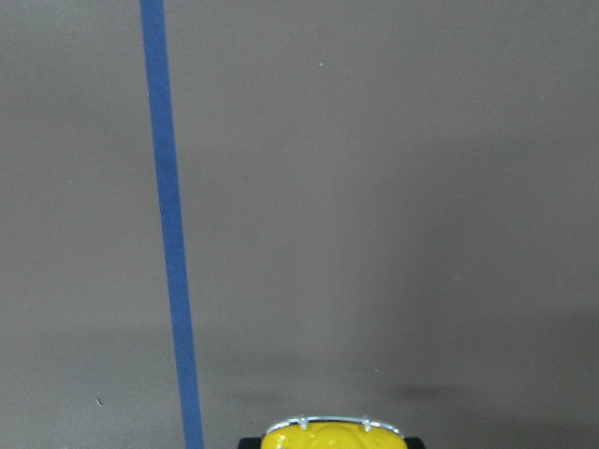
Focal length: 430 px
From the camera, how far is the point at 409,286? 21.9 centimetres
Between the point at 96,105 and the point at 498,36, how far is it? 18.7 centimetres
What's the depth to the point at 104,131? 20.4 centimetres
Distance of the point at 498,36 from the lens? 19.7 centimetres
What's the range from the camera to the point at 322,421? 14.9 centimetres
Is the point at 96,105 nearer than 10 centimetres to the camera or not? No
